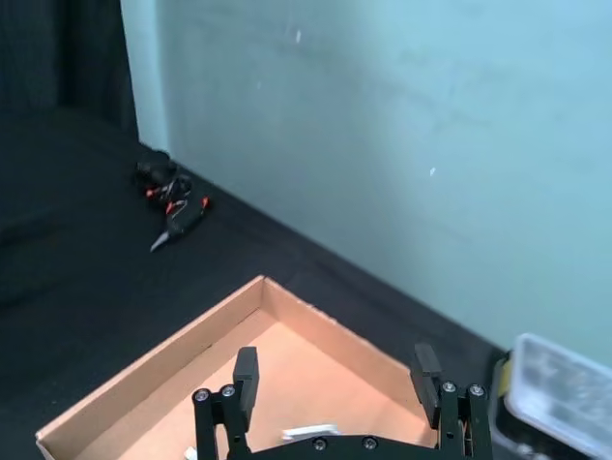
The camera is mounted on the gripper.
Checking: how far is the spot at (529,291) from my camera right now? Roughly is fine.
The depth is 0.61 metres.
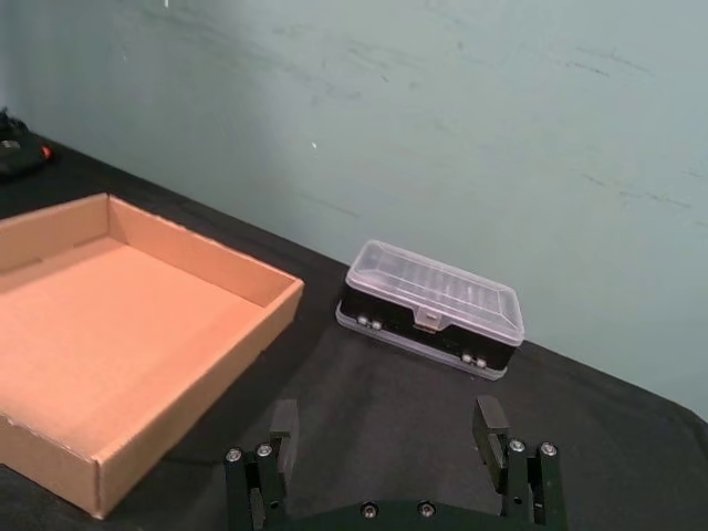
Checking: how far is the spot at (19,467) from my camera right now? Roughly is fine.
The depth is 0.20 metres.
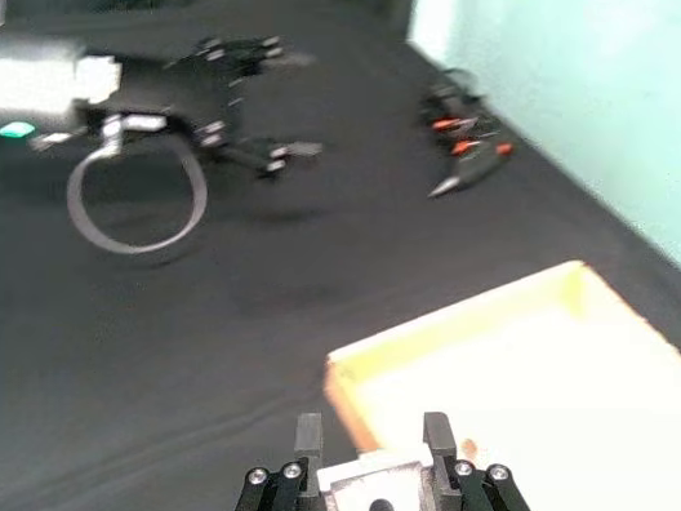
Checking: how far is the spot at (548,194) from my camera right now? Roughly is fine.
The depth is 0.48 metres.
